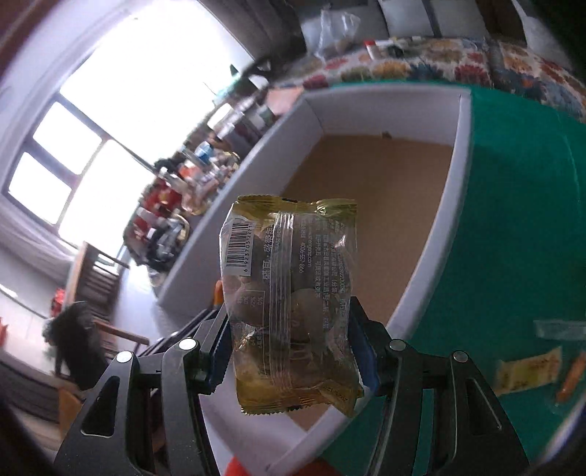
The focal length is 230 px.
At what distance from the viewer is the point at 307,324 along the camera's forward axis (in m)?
0.084

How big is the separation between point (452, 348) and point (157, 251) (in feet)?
2.539

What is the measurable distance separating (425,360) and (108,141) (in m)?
3.227

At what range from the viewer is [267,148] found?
0.380 meters

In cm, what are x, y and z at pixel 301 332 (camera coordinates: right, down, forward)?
(0.4, 3.6, 8.4)

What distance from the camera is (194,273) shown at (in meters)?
0.358

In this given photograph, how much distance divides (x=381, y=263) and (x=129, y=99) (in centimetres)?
308.5

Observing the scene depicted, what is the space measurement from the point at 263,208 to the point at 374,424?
245 millimetres

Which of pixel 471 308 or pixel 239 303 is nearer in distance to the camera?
pixel 239 303

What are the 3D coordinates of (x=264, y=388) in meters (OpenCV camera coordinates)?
(-0.011, 0.063, 0.081)

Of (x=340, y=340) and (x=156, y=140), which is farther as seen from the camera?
(x=156, y=140)

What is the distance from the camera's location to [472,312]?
0.171 meters

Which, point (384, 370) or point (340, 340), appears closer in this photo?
point (384, 370)

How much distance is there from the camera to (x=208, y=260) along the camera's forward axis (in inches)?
14.62

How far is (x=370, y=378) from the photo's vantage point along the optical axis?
0.070m

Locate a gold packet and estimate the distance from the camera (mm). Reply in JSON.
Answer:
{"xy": [289, 304], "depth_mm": 85}

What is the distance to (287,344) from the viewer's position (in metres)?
0.083

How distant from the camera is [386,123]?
1.026ft
